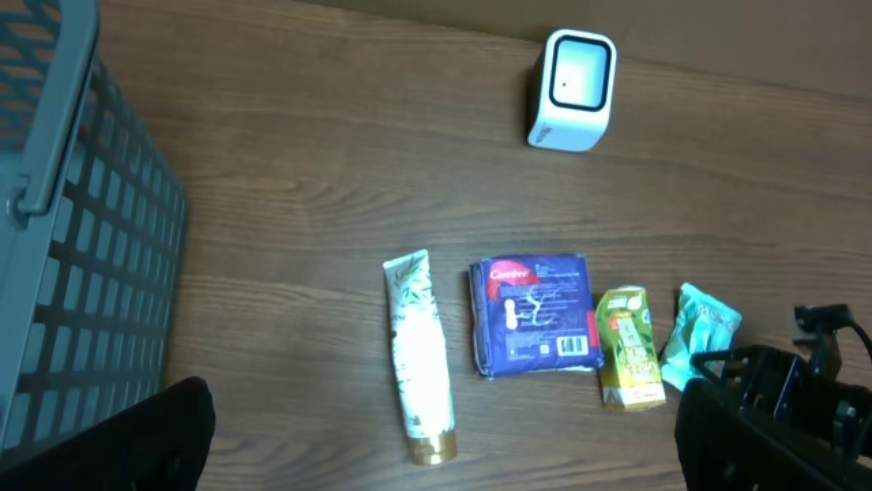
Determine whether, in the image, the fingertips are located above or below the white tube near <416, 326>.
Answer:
In the image, the fingertips are below the white tube near <416, 326>.
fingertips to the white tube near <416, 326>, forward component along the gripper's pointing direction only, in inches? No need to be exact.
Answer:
12 in along the approach axis.
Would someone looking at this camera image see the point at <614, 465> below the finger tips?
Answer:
Yep.
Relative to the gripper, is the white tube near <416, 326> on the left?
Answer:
Yep
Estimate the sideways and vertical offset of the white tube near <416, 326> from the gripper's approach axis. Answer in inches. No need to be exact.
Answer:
To center the white tube near <416, 326> on the tool axis, the gripper moves 1 in left and 8 in down.
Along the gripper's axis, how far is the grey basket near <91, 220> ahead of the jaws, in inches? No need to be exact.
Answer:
7 in in the pointing direction.
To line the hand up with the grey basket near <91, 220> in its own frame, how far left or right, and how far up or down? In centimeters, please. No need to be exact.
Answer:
Move the gripper 22 cm left and 3 cm down.
